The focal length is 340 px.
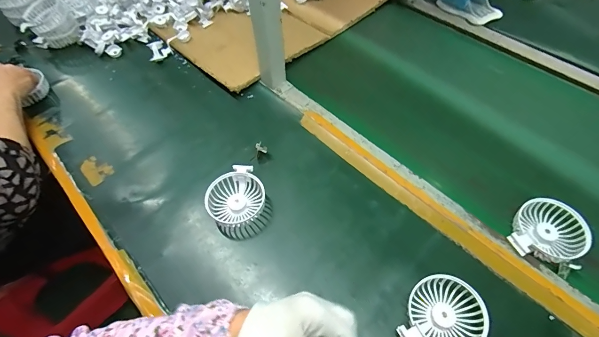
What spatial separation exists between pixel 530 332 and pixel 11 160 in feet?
2.444

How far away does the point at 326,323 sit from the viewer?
0.317 m

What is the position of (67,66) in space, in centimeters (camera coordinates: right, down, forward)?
(-50.4, -22.3, 73.4)

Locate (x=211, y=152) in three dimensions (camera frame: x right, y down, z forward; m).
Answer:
(-0.156, -0.028, 0.600)

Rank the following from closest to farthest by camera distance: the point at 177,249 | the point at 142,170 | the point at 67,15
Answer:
the point at 177,249
the point at 142,170
the point at 67,15

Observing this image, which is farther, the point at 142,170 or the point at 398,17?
the point at 398,17

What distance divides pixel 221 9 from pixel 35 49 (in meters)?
0.418

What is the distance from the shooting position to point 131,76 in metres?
0.725

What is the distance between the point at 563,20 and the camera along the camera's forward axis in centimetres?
73.9

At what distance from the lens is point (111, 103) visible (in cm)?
67.8

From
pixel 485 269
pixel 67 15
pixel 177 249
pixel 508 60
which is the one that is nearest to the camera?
pixel 485 269

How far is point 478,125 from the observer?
697mm

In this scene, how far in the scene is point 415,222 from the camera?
50.6cm

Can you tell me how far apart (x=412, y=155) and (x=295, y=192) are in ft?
1.115

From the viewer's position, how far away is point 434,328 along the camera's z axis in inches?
16.20

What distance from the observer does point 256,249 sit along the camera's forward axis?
1.656 ft

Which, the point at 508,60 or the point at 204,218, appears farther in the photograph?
the point at 508,60

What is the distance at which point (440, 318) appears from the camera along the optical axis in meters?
0.414

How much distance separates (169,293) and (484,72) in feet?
2.286

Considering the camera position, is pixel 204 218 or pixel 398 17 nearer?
pixel 204 218

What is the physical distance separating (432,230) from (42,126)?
0.710 metres

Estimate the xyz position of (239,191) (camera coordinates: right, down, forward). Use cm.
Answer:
(-9.6, 3.7, 54.3)

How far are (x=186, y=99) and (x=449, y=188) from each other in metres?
0.589
